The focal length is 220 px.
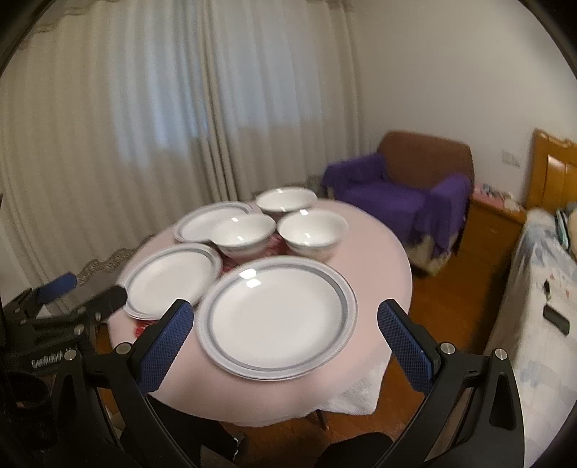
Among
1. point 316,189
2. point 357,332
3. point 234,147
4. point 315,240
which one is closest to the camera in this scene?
point 357,332

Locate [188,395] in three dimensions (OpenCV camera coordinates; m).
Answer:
(-0.096, 0.160, 0.166)

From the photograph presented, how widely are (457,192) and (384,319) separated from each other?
3.552ft

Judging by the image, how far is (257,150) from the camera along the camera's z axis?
1.159 metres

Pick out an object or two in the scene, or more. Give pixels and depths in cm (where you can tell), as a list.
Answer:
- purple throw (407,188): 128.1 cm
- bed (541,280)

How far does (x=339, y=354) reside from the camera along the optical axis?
19.6 cm

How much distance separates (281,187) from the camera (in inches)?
52.20

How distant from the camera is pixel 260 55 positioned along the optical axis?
0.934m

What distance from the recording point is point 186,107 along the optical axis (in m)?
0.872

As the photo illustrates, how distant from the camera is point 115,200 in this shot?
82.8cm

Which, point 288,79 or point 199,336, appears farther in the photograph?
point 288,79

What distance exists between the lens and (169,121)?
0.849 metres

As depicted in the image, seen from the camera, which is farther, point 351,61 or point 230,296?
point 351,61

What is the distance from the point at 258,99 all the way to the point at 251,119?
12.7cm

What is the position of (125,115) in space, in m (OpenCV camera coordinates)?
(-0.739, -0.573, 0.720)

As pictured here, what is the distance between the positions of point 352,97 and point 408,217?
0.974 metres

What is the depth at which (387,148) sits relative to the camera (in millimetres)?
1393

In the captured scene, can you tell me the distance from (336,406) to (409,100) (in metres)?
1.684
